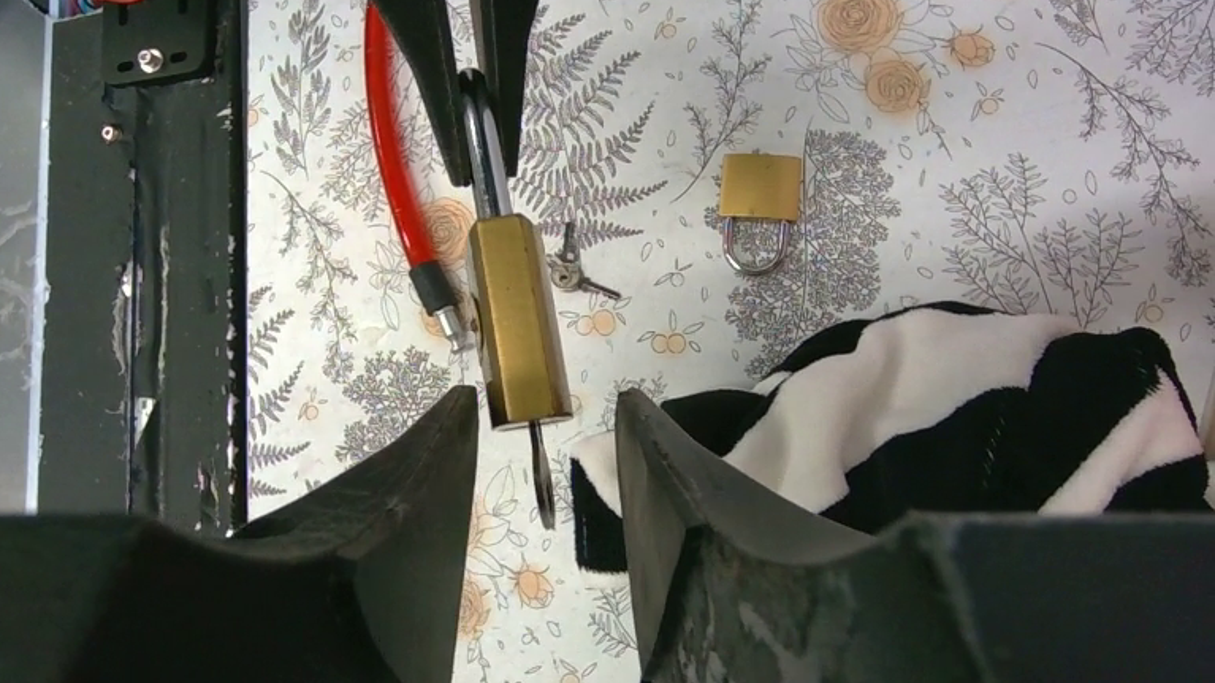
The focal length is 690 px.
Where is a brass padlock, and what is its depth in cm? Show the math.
Pixel: (759, 176)
Endpoints: (754, 275), (763, 153)
Size in pixels = sqrt((763 - 754)^2 + (275 - 153)^2) = 122 px
Real size: about 5.8 cm
Distance from the camera = focal length * real size / size in pixels = 690 * 5.8 / 122 = 32.8 cm
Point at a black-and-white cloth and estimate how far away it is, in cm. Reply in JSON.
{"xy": [951, 408], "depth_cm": 23.4}
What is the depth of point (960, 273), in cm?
31.7
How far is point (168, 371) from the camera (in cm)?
37.9
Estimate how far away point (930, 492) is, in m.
0.227
